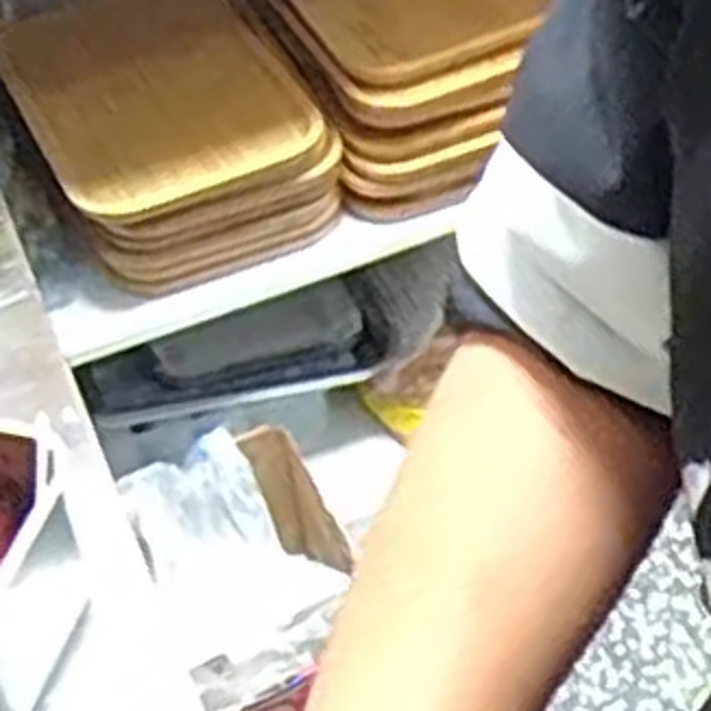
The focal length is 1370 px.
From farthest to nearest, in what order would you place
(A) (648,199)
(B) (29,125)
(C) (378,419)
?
(C) (378,419) > (B) (29,125) > (A) (648,199)

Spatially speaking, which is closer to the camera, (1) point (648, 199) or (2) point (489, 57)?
(1) point (648, 199)

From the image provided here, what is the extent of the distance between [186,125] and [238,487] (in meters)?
0.37

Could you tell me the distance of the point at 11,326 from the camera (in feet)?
2.61

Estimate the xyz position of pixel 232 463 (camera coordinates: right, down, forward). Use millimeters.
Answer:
(-123, 108, 1397)

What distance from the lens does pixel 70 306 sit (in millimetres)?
1278

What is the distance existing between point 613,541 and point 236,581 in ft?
3.40

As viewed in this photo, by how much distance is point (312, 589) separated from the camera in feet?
4.70

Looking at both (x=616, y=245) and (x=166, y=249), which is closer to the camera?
(x=616, y=245)

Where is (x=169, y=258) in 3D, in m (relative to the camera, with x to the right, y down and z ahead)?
(-0.169, -0.089, 1.256)

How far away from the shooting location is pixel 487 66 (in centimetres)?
126.6

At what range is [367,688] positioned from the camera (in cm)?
38.2

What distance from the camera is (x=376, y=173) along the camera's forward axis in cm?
130.9

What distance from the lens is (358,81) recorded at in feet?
4.22

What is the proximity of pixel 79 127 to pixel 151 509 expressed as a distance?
369 millimetres

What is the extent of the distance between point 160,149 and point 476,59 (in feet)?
0.99

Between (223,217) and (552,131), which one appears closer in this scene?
(552,131)

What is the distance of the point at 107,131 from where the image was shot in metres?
1.26

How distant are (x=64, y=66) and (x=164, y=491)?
42.1cm

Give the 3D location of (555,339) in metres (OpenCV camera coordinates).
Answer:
(0.054, -0.004, 0.373)

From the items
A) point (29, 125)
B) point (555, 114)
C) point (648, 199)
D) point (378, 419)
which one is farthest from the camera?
point (378, 419)

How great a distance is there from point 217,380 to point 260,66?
0.36 metres

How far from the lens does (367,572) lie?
1.297ft
